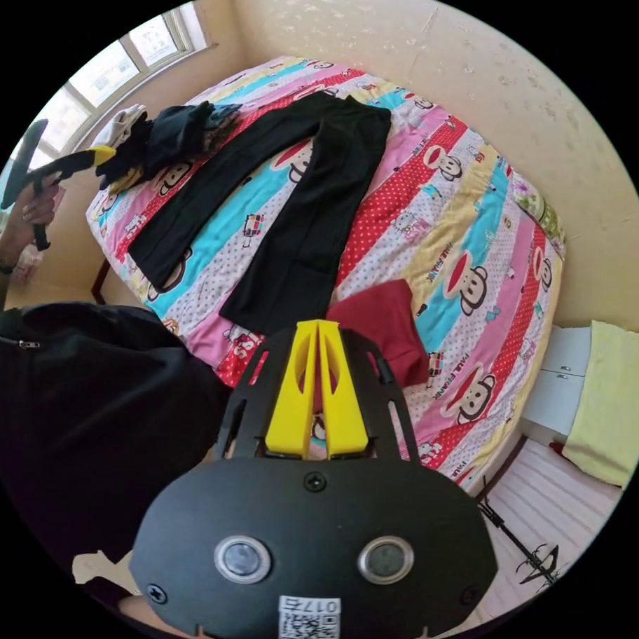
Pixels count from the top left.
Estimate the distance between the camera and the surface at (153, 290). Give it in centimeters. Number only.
43.0
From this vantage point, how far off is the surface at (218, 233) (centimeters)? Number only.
46.0
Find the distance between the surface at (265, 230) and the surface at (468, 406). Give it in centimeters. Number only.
75.3
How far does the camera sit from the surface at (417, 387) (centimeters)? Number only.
45.4
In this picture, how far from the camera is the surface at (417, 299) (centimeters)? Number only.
46.1
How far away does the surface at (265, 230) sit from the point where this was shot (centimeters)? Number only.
47.5
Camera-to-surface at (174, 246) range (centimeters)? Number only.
44.0
